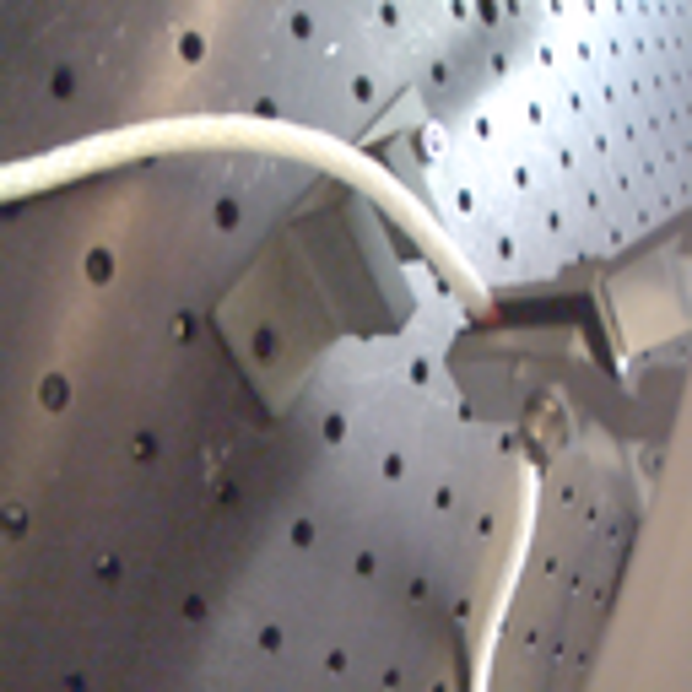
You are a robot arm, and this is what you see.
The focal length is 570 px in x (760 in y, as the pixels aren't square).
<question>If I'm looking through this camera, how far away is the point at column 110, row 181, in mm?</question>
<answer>About 123 millimetres from the camera.</answer>
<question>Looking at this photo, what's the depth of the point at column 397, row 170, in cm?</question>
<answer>Looks like 13.8 centimetres.</answer>
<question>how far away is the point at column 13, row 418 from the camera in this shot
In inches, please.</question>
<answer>The depth is 4.4 inches.</answer>
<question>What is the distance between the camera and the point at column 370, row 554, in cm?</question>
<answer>17.0 centimetres.</answer>
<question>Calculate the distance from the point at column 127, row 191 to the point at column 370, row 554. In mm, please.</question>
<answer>Roughly 105 millimetres.</answer>
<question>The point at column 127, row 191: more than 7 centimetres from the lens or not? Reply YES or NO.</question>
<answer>YES.</answer>
